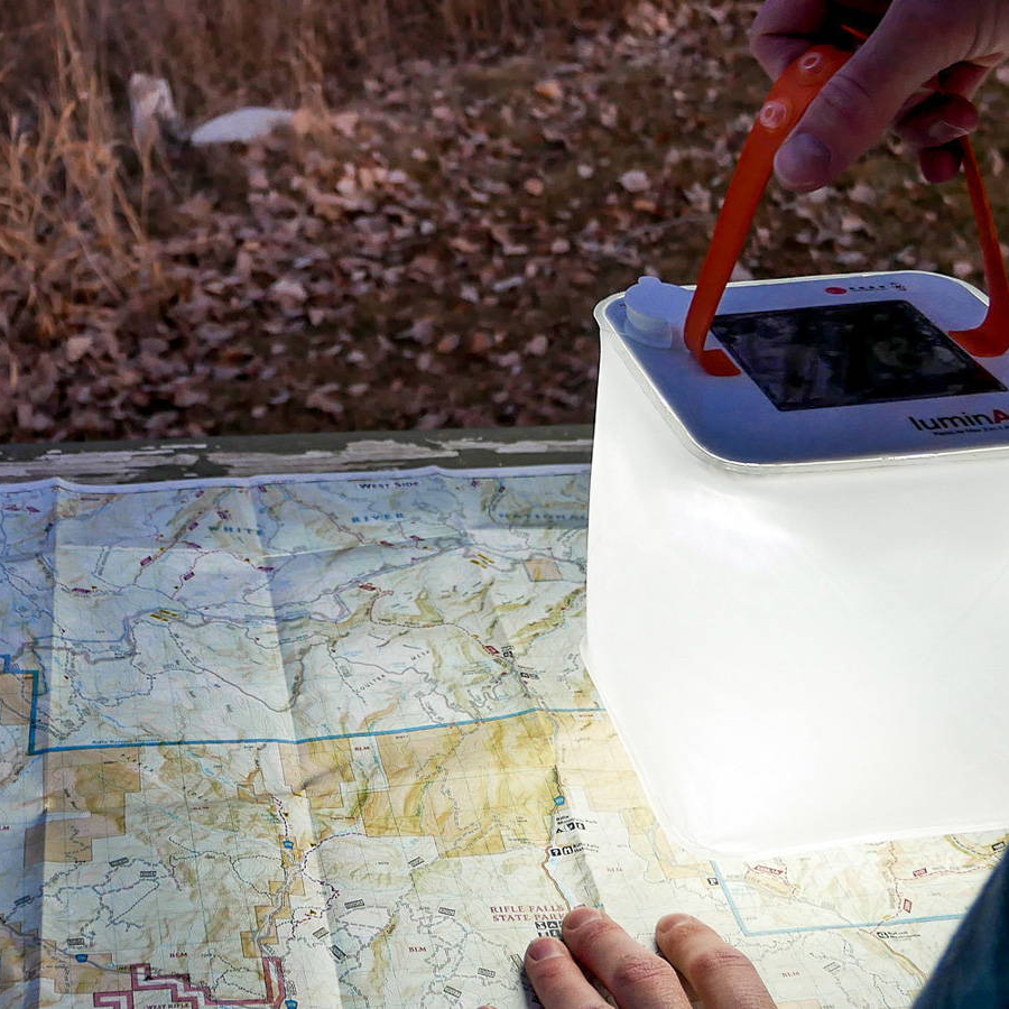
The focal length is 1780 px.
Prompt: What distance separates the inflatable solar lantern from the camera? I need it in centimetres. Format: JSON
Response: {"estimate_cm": 59.1}

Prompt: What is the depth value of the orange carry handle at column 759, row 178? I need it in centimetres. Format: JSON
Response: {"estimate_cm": 60.6}

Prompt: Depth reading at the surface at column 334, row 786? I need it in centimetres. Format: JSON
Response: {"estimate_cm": 71.1}

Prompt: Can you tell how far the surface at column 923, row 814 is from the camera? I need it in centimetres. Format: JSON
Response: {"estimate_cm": 66.5}

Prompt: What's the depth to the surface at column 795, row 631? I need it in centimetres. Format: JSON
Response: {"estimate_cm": 60.5}

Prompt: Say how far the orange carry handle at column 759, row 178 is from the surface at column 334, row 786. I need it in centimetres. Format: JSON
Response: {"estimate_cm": 28.8}

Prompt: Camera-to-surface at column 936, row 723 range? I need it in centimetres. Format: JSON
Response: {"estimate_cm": 63.9}

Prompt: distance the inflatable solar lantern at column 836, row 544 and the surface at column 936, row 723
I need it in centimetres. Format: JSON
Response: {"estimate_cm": 9.4}

